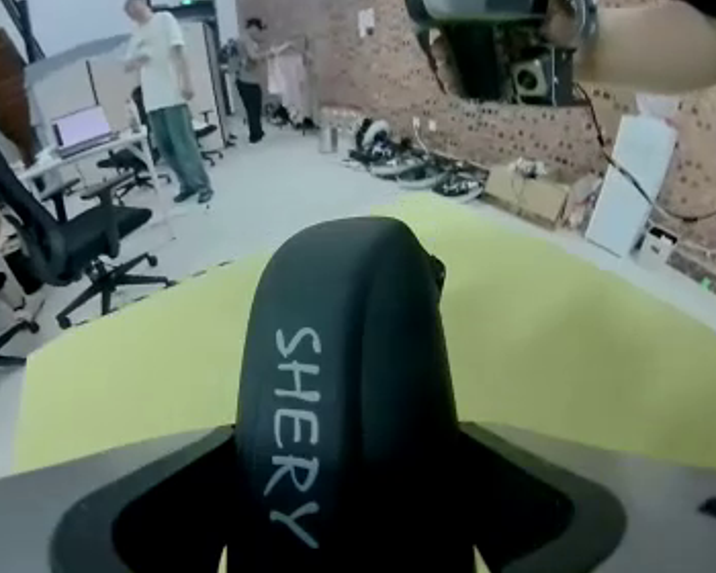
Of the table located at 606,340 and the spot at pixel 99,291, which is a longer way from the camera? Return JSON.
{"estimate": "spot at pixel 99,291"}
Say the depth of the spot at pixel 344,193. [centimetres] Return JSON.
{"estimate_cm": 247}
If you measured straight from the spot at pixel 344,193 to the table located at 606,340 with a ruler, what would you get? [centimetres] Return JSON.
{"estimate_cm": 239}
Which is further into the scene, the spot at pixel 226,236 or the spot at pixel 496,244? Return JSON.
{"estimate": "spot at pixel 226,236"}
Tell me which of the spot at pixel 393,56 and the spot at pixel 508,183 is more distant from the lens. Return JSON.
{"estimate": "spot at pixel 393,56"}
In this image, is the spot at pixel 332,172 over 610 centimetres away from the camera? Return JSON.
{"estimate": false}
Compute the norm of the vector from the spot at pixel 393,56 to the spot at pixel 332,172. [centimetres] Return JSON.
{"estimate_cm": 154}
